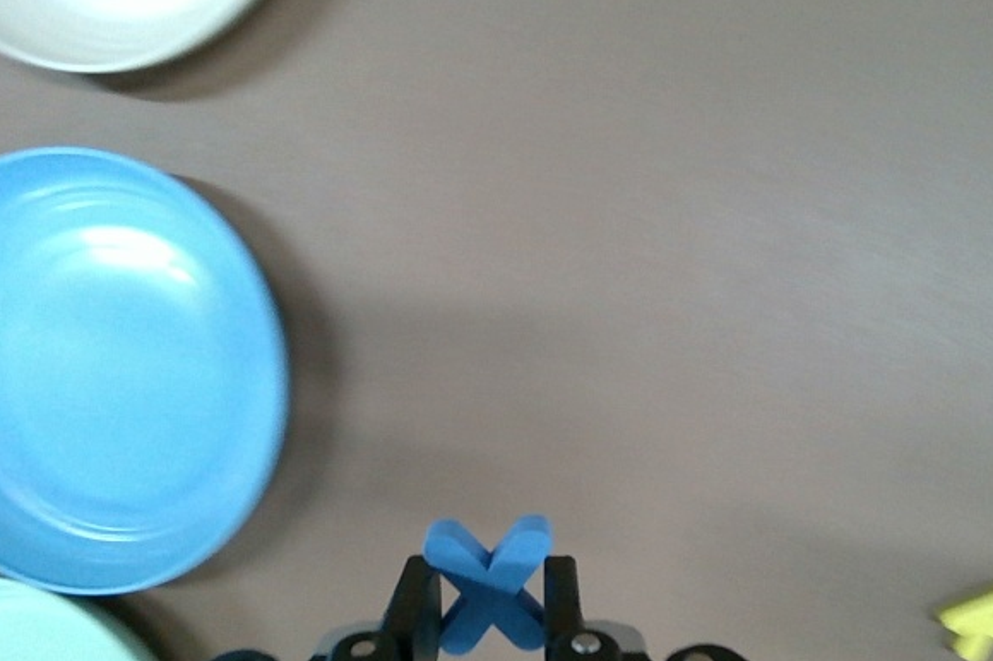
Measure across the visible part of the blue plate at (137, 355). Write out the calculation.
Physical size ≈ 19.0 cm
Opposite edges: (135, 161), (135, 589)
Size in the image = 589 - 161 = 428 px
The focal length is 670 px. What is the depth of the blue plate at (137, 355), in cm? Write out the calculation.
Depth = focal length × physical size / size in the image = 670 × 19.0 / 428 = 29.7 cm
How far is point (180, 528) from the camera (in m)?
0.302
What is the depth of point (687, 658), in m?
0.110
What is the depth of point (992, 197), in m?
0.262
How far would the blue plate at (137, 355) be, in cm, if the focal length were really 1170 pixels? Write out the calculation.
Depth = focal length × physical size / size in the image = 1170 × 19.0 / 428 = 51.9 cm
